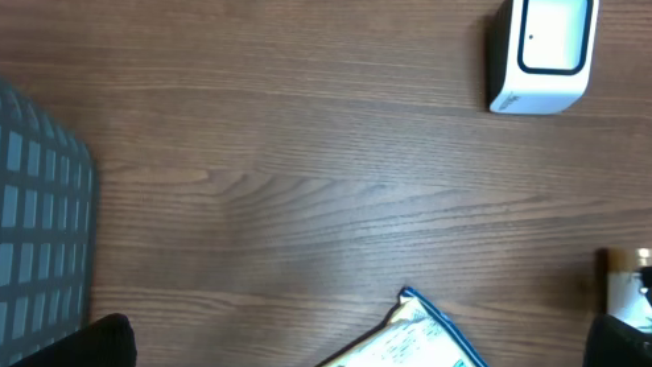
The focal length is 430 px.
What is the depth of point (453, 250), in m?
0.462
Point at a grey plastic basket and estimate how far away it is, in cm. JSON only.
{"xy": [11, 165], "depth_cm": 26.8}
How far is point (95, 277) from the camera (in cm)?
42.2
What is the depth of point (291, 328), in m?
0.435
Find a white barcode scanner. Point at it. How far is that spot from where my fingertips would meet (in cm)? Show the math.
Where the fingertips would meet: at (348, 339), depth ≈ 9.5 cm
White barcode scanner: at (541, 33), depth ≈ 41.8 cm
Forward = object depth - fingertip depth = 41.8 - 9.5 = 32.3 cm
Right of the fingertips ≈ 18.7 cm
Down from the fingertips ≈ -18.5 cm
Distance = √(forward² + right² + down²) = √(32.3² + 18.7² + (-18.5)²) = 41.7 cm
